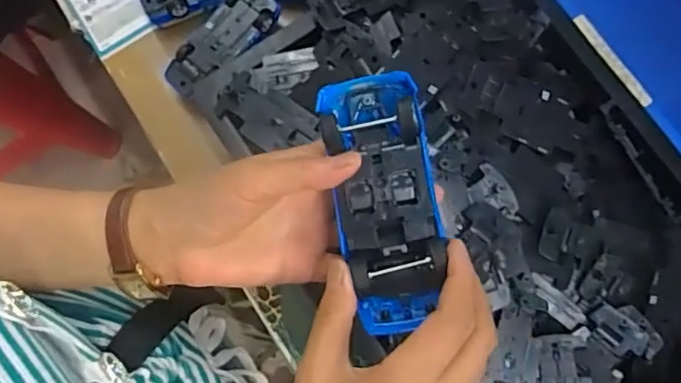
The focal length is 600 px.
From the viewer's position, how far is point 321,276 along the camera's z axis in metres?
0.332

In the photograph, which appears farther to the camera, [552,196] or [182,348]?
[552,196]

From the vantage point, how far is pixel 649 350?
0.471 meters

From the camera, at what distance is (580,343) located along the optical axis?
484mm

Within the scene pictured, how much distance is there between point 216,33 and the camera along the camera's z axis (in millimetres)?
590

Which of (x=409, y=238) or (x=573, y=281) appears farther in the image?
(x=573, y=281)

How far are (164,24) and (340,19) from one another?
0.721 ft

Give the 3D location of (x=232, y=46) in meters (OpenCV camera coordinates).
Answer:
(-0.107, -0.144, 0.589)

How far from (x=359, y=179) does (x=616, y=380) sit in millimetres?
310

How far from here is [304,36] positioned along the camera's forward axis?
527 millimetres

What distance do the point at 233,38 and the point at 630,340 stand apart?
1.466 feet

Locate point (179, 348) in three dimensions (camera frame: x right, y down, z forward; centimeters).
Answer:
(-10.0, 9.7, 36.8)

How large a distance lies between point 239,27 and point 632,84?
14.59 inches

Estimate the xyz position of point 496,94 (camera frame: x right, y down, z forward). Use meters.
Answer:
(0.125, -0.078, 0.480)

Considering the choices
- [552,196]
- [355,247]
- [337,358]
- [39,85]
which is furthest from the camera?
[39,85]

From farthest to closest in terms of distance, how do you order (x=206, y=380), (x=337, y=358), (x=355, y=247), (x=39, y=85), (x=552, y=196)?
1. (x=39, y=85)
2. (x=552, y=196)
3. (x=206, y=380)
4. (x=355, y=247)
5. (x=337, y=358)

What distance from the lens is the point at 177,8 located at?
59.6cm

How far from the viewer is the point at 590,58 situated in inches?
20.98

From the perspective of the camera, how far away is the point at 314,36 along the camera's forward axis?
525 mm

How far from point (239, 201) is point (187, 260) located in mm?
46

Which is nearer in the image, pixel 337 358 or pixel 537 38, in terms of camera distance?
pixel 337 358

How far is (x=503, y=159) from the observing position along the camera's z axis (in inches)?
19.27

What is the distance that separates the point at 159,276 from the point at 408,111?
6.17 inches
